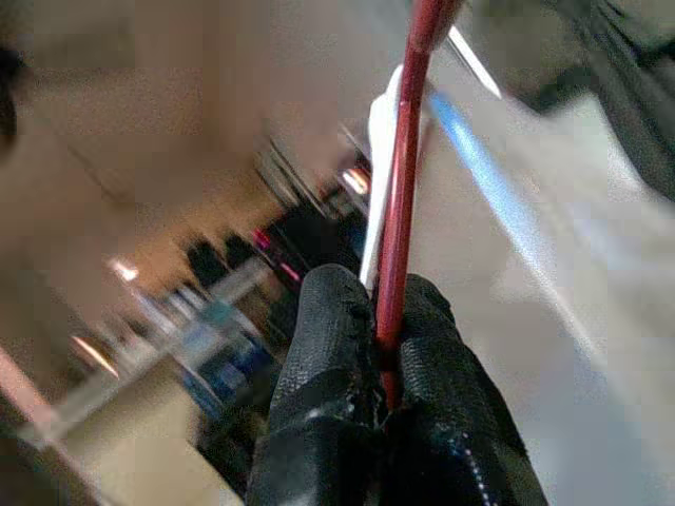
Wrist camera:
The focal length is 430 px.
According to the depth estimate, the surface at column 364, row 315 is 7.0 cm from the camera.
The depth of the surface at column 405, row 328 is 6.9 cm.
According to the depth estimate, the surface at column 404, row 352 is 6.5 cm from the camera.
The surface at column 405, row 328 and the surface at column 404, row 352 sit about 0.5 cm from each other.
